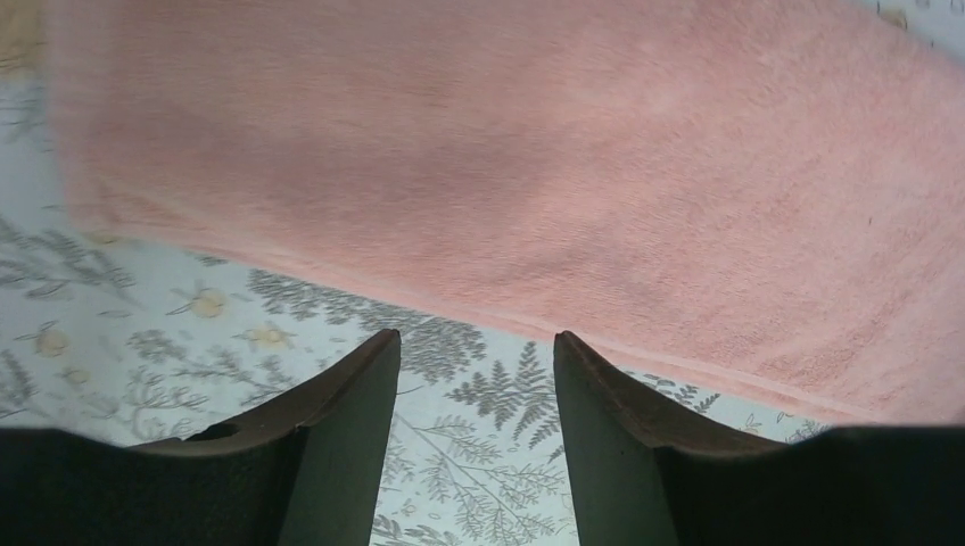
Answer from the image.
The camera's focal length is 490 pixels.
Should the TCP slide left or right to align with the pink towel @ (654,175)?
right
Does the TCP fall short of the pink towel @ (654,175) after 20 centimeters along its heading? Reply YES or NO.
NO
